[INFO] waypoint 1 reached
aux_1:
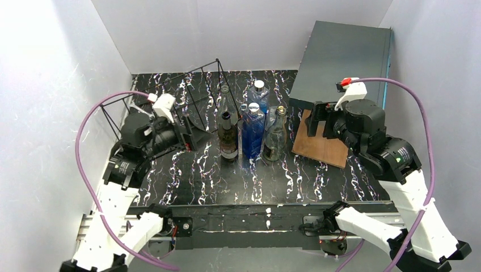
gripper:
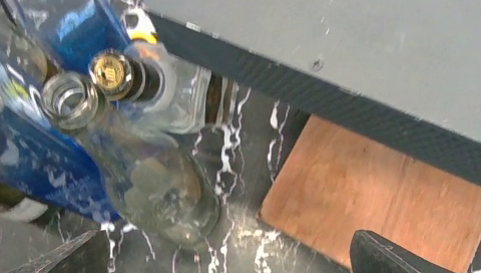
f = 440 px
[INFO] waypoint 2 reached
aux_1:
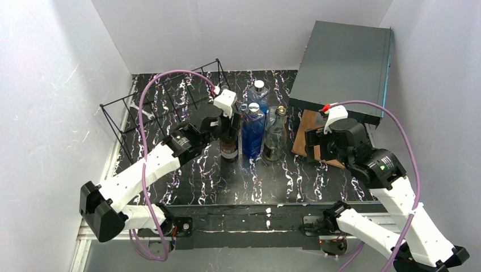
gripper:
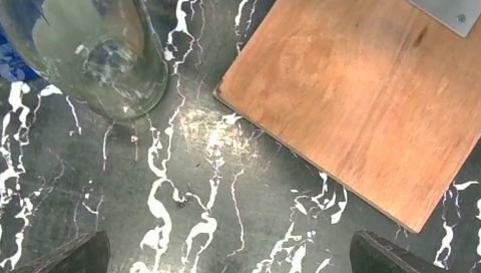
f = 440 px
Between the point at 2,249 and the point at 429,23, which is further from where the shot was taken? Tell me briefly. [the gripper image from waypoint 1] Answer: The point at 2,249 is further.
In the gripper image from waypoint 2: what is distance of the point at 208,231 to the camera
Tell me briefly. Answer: I'd estimate 38.3 centimeters.
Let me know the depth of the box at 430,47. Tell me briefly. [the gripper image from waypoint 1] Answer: I'd estimate 19.4 centimeters.
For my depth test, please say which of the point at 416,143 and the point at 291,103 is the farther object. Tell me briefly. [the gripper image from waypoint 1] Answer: That would be the point at 291,103.
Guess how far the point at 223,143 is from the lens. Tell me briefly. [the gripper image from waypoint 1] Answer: Roughly 52.2 centimeters.
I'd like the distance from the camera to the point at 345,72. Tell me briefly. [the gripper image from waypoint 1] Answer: 19.7 centimeters, roughly.
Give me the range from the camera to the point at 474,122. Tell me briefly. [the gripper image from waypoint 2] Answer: I'd estimate 39.4 centimeters.
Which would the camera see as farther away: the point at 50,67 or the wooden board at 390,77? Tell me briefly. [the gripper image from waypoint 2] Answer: The wooden board at 390,77 is the more distant one.
